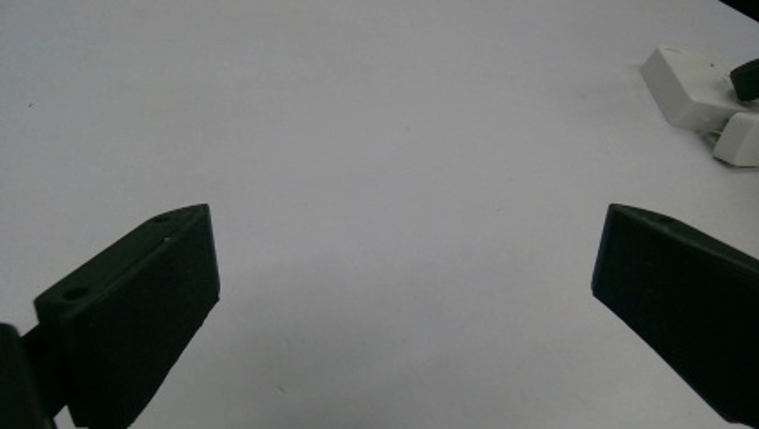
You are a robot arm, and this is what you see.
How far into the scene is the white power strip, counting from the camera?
29 centimeters
